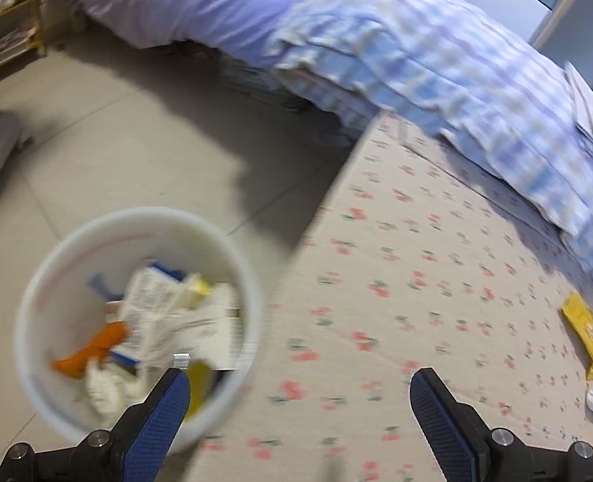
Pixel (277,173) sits 70.9cm from the camera.
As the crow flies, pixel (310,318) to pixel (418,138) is 27.0cm.
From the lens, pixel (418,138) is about 35.3cm away.
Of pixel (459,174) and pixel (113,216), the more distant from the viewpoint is pixel (459,174).
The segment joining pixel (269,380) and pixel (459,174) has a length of 32.3cm.
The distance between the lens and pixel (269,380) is 17.5cm.
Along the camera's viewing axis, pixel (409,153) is 34.3cm out.
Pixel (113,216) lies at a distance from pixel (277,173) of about 51.1cm.
